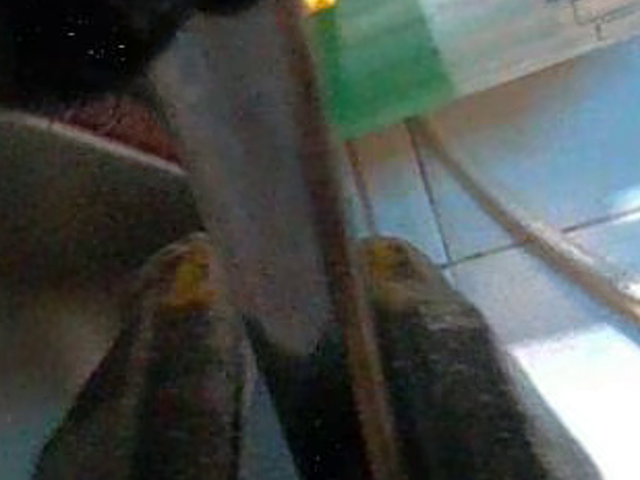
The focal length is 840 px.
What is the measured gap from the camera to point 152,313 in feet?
0.253

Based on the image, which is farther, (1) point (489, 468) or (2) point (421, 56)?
(2) point (421, 56)

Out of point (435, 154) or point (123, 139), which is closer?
point (123, 139)

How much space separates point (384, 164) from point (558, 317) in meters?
0.128

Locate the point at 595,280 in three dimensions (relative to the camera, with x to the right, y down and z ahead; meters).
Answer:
(0.141, 0.021, 0.462)

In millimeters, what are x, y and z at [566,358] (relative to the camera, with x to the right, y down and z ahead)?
(128, 62, 467)

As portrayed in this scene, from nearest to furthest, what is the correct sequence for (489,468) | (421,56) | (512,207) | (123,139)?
(489,468), (123,139), (421,56), (512,207)

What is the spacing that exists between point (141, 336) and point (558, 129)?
0.436 metres

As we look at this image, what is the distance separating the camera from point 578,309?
0.468m

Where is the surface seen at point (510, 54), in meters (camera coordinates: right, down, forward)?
(0.069, -0.069, 0.321)

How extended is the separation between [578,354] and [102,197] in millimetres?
280

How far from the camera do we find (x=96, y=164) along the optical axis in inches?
10.55

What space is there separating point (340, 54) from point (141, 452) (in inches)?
11.07

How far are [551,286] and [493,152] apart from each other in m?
0.080

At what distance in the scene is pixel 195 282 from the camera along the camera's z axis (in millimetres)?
81

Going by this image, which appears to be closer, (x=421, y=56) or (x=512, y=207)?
(x=421, y=56)

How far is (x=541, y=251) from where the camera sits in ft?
1.553

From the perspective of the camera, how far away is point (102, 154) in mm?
261

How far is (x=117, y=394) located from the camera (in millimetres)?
68

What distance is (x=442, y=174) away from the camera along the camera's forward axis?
0.494m

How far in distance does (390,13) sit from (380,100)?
34 mm

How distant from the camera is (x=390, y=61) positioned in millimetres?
325

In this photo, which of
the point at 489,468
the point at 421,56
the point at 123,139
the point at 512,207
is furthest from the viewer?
the point at 512,207
